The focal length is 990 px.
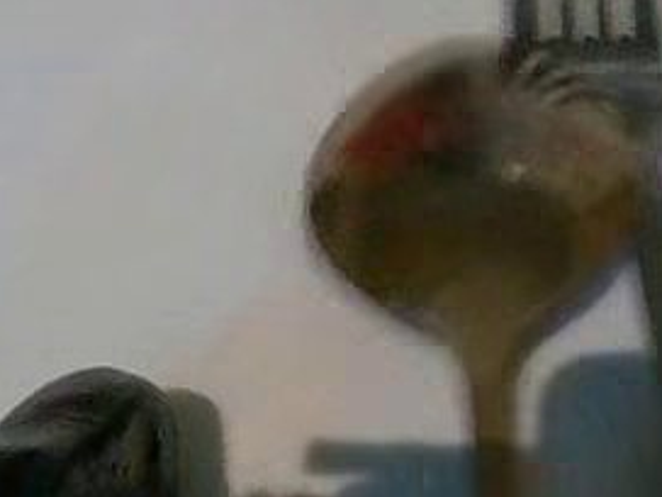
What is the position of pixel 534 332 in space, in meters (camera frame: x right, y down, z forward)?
(0.022, 0.009, 0.107)

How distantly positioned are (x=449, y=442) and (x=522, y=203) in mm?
31

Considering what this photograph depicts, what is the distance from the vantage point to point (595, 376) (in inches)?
4.04

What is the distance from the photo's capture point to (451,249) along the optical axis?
11.5 cm

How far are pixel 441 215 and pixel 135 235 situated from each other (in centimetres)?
3.8

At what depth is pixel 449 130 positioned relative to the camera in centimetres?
12.5

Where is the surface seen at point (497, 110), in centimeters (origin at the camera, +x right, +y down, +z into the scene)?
(2.1, -1.7, 12.4)

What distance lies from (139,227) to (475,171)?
42 millimetres

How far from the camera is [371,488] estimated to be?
0.335 ft

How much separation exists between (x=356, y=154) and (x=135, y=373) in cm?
3.9

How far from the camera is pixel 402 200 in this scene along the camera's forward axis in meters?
0.12

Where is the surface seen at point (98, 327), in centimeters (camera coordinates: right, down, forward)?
(-2.6, 0.9, 11.7)

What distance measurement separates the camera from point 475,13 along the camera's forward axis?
149mm

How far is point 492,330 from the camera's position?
0.355 ft

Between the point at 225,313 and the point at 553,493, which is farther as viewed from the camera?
the point at 225,313

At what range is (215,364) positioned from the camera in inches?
4.44

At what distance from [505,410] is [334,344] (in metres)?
0.02

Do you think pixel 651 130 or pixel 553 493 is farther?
pixel 651 130

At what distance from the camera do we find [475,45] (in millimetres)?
144

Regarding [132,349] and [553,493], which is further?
[132,349]

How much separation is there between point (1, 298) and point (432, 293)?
0.05 m
